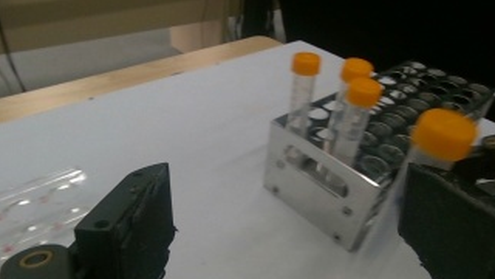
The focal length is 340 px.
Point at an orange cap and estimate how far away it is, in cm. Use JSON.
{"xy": [444, 134], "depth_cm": 12.4}
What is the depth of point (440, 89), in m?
0.344
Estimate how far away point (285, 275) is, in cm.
25.3
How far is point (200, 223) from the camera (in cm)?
28.3
